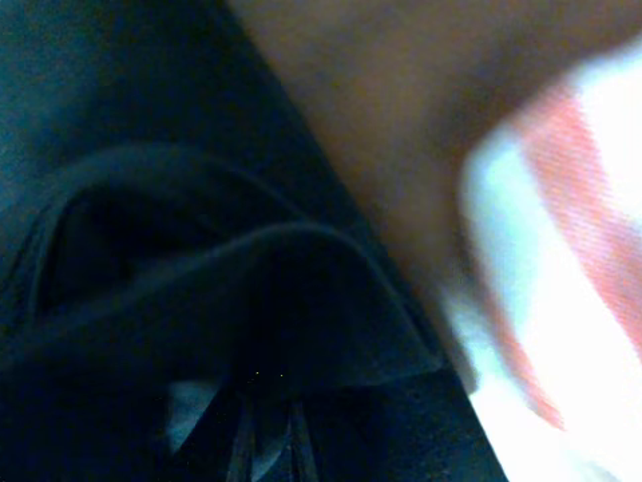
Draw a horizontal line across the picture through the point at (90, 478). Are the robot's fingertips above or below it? In the picture, the robot's fingertips are above the point at (90, 478).
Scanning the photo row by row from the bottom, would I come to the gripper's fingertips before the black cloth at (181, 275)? Yes.
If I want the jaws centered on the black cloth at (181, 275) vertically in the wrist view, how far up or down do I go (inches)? I'd say 1.0 inches up.
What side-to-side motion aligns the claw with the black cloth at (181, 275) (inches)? Just about 0.8 inches left.
